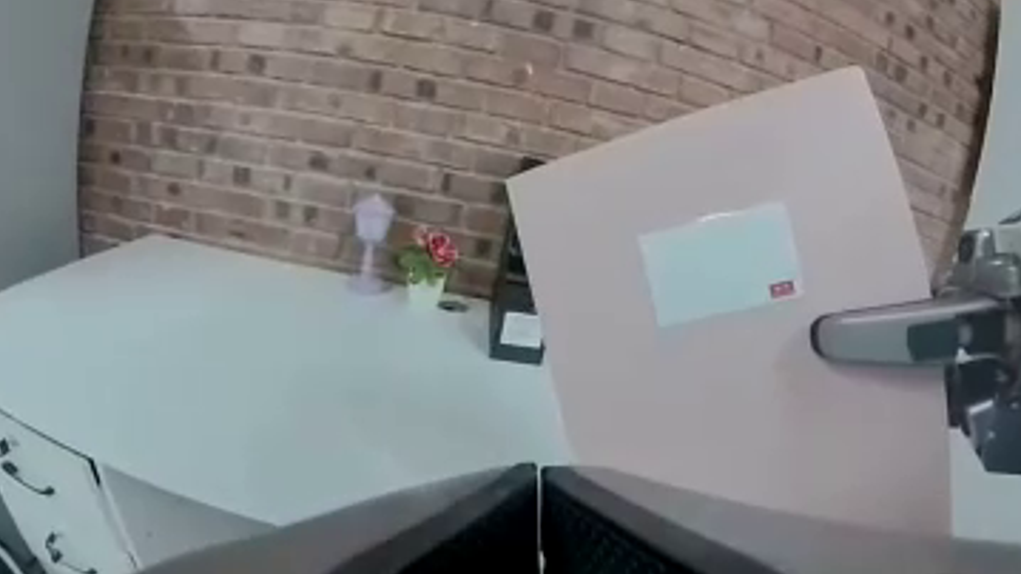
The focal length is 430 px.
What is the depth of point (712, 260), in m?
0.238
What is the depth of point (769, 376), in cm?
22.5
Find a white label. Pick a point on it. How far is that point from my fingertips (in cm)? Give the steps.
Where the fingertips would meet: at (557, 458), depth ≈ 11.0 cm
White label: at (732, 302), depth ≈ 23.4 cm
Ahead = object depth − fingertip depth = 23.4 − 11.0 = 12.4 cm
Right of the fingertips ≈ 11.0 cm
Down from the fingertips ≈ -3.0 cm
Distance = √(ahead² + right² + down²) = √(12.4² + 11.0² + (-3.0)²) = 16.8 cm
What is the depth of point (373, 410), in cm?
49.7
